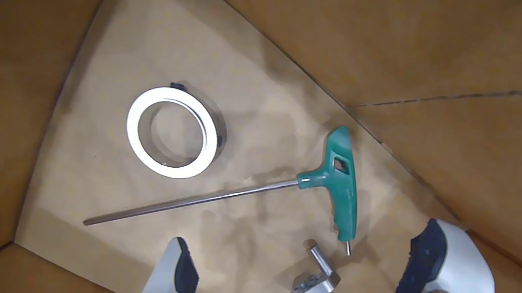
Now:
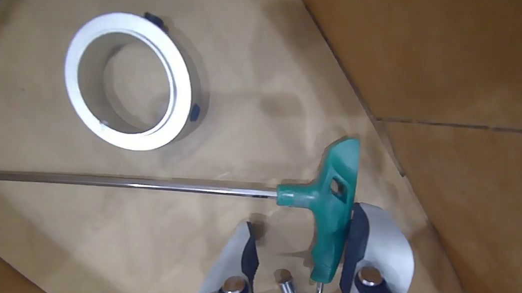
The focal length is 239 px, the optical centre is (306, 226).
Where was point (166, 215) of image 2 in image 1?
[215, 219]
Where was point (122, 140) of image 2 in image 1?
[177, 172]
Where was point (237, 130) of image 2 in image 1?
[250, 144]
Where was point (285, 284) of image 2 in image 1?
[314, 250]
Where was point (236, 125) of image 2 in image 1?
[249, 141]
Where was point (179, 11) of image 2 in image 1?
[190, 73]
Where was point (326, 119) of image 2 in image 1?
[311, 118]
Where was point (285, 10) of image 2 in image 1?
[261, 50]
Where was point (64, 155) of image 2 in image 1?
[135, 195]
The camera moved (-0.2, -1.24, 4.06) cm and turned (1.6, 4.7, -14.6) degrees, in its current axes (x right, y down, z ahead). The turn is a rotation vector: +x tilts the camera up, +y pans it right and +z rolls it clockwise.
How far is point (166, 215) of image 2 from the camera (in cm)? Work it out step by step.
In image 1: (215, 219)
Lens distortion: small
Without the rotation = (215, 219) rotated by (-1.6, -4.7, 14.6) degrees = (196, 199)
Disparity in x = 196 - 166 = 30 px
Pixels from centre = 196 - 306 = -110 px
Depth = (focal length * move right - pixels from centre * move ahead) / disparity = (239 * (-0.2) - (-110) * 4.06) / 30 = (-47.8 - (-446.6)) / 30 = 398.8 / 30 = 13.3 cm
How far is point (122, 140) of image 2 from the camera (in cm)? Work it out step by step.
In image 1: (177, 172)
Lens distortion: too large to triangulate
Depth by eye ~ 9.3 cm
